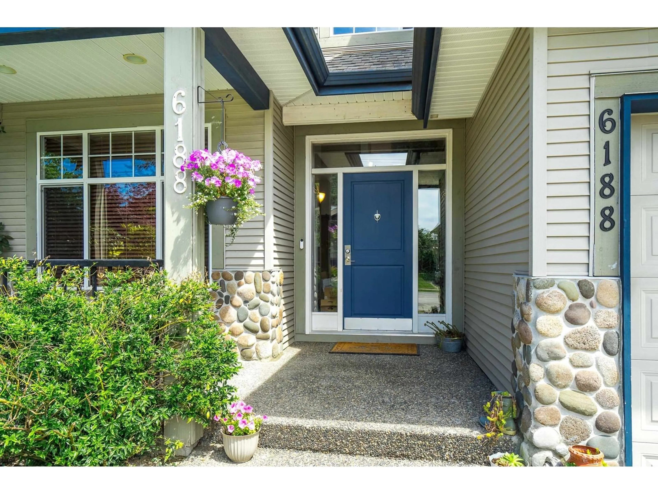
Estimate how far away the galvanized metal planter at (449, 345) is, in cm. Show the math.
Opposite edges: (439, 344), (462, 345)
True size ≈ 23.2 cm
Size in the image = √((462 − 439)² + (345 − 344)²) = 23 px
Focal length ≈ 410 px
Distance = focal length × true size / size in the image = 410 × 23.2 / 23 = 413.6 cm
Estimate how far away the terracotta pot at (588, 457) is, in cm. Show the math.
Opposite edges: (569, 455), (604, 457)
True size ≈ 17.2 cm
Size in the image = √((604 − 569)² + (457 − 455)²) = 35 px
Distance = focal length × true size / size in the image = 410 × 17.2 / 35 = 201.5 cm
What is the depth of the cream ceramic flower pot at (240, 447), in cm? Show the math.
Opposite edges: (222, 442), (258, 442)
True size ≈ 20.2 cm
Size in the image = 258 − 222 = 36 px
Distance = focal length × true size / size in the image = 410 × 20.2 / 36 = 230.1 cm
